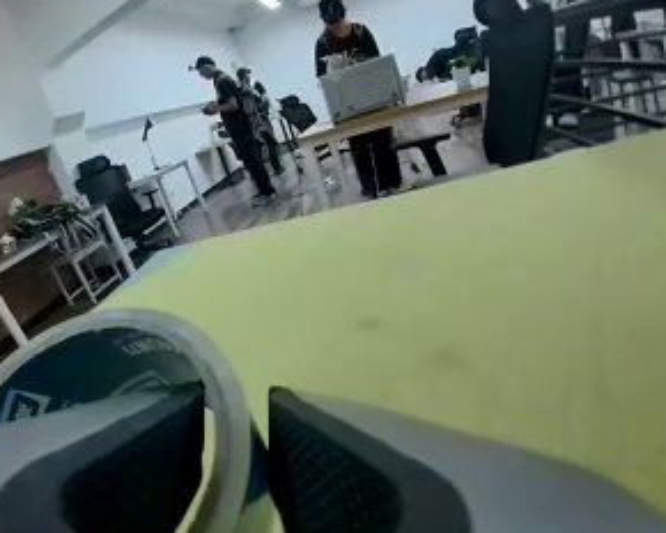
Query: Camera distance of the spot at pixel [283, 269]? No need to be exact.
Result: Maybe 44 centimetres.
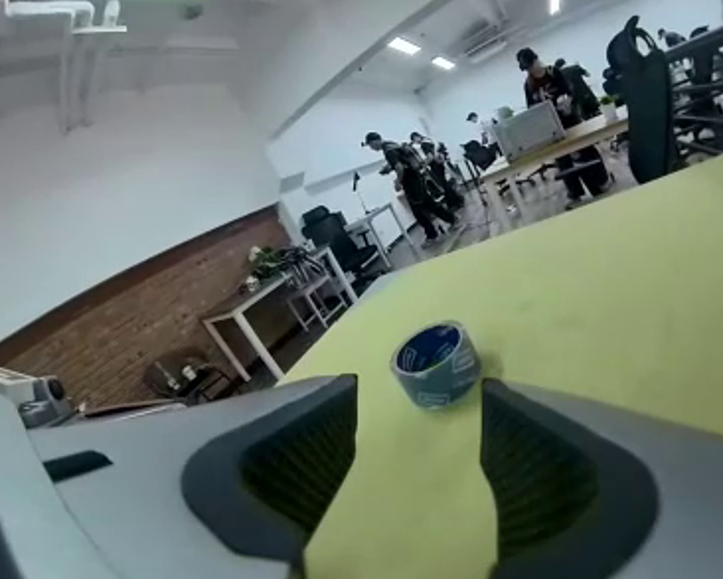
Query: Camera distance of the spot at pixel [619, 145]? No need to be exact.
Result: Maybe 297 centimetres.
